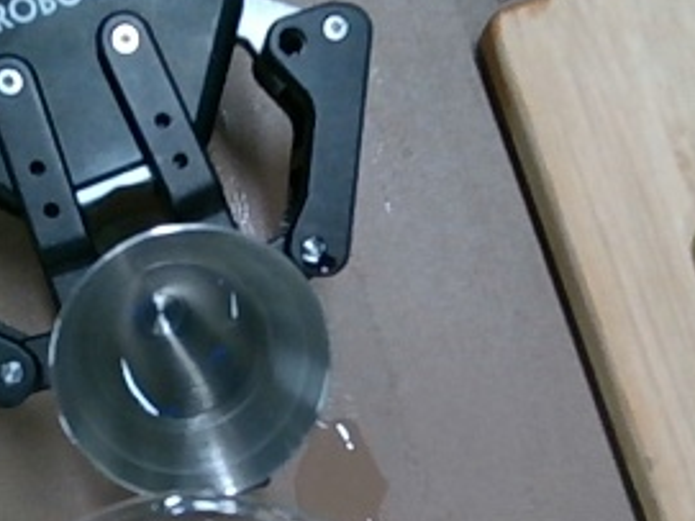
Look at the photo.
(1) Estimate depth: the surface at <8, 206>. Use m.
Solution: 0.18
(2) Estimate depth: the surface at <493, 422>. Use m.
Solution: 0.28
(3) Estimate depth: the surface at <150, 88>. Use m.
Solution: 0.18
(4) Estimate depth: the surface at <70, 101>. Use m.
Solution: 0.18
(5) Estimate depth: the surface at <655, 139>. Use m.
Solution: 0.27
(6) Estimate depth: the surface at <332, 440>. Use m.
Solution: 0.28
